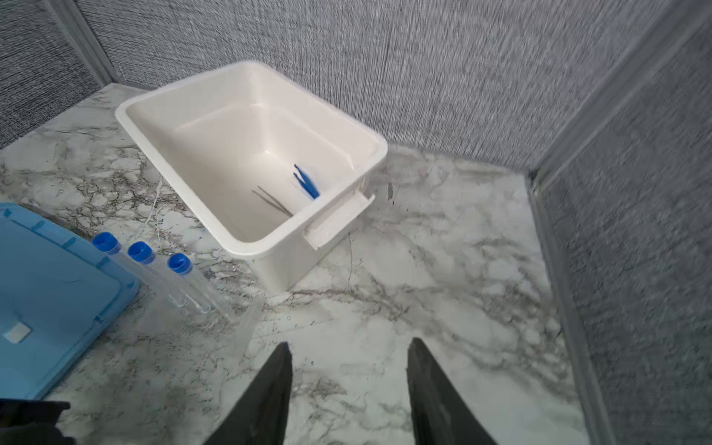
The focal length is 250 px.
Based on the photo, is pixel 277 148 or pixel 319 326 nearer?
pixel 319 326

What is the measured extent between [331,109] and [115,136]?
53.9 cm

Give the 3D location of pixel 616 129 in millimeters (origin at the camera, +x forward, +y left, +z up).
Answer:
(438, -479, 138)

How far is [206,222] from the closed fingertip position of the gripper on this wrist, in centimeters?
20.5

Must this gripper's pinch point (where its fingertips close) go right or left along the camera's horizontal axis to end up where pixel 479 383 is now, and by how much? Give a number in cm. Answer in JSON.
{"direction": "right", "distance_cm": 17.8}

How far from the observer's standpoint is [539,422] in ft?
1.010

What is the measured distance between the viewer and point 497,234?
0.468 metres

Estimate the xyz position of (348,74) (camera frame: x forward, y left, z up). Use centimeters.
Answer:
(57.1, -0.7, 29.9)

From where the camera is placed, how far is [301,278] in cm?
39.7

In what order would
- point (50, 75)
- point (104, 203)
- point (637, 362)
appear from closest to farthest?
point (637, 362), point (104, 203), point (50, 75)

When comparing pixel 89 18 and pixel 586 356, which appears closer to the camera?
pixel 586 356

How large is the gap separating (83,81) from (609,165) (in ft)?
4.100

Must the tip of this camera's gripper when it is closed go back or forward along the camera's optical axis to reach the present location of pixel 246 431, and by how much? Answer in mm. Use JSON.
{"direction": "back", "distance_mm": 36}

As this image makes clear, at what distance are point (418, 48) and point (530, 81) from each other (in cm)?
22.7

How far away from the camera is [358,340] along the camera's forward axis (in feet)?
1.142

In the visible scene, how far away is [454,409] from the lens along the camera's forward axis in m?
0.062

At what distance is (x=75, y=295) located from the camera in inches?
13.97

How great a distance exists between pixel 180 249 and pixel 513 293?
0.551 m

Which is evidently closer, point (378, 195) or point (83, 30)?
point (378, 195)

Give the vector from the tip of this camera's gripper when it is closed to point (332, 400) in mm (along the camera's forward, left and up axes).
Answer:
(213, 15, -166)

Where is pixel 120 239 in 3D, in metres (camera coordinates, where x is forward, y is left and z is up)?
(0.417, 0.378, -0.041)

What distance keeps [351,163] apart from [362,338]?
24.3 centimetres

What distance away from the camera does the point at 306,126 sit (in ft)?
1.405

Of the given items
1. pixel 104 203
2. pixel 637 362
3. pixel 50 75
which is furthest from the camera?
pixel 50 75

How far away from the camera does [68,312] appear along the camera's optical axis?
13.45 inches

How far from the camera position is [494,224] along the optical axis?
0.481m

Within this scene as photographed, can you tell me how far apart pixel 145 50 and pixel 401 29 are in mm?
668
